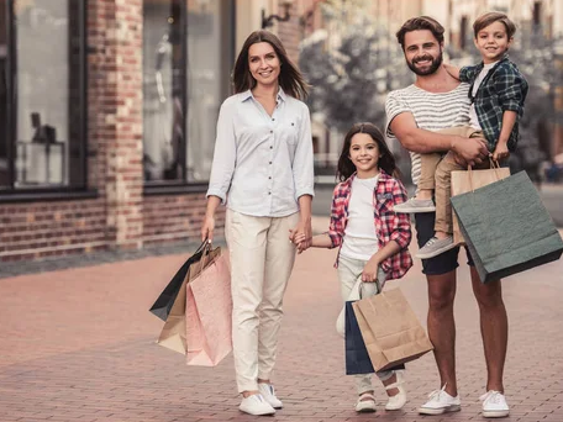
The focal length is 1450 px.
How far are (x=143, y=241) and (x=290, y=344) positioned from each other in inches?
345

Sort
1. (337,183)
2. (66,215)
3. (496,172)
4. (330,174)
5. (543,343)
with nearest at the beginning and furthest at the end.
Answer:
1. (496,172)
2. (337,183)
3. (543,343)
4. (66,215)
5. (330,174)

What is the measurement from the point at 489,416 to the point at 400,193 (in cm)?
114

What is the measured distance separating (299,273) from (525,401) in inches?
308

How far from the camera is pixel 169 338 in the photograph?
23.1ft

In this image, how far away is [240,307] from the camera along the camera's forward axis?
7047 millimetres

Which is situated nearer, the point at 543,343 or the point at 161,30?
the point at 543,343

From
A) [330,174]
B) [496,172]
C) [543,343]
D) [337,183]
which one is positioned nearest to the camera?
[496,172]

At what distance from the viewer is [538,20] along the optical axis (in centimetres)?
6759

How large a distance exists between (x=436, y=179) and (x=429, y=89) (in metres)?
0.45

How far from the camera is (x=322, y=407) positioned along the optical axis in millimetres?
7198

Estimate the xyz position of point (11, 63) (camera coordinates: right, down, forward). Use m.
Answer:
(-2.96, -1.62, 15.91)

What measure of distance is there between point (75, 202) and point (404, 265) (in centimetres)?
1025

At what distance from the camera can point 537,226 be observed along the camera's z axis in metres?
6.36

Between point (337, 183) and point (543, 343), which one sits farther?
point (543, 343)

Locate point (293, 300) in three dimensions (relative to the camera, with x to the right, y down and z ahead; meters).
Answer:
(0.10, 0.76, 12.41)

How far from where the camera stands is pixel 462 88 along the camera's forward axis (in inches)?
265

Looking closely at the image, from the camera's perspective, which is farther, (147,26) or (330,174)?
(330,174)

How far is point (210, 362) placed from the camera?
701cm

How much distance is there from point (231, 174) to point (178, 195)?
11.9m

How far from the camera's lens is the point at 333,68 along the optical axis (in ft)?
210

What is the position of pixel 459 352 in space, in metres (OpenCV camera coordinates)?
(1.13, 0.89, 9.22)

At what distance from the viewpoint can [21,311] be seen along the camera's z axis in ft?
37.2
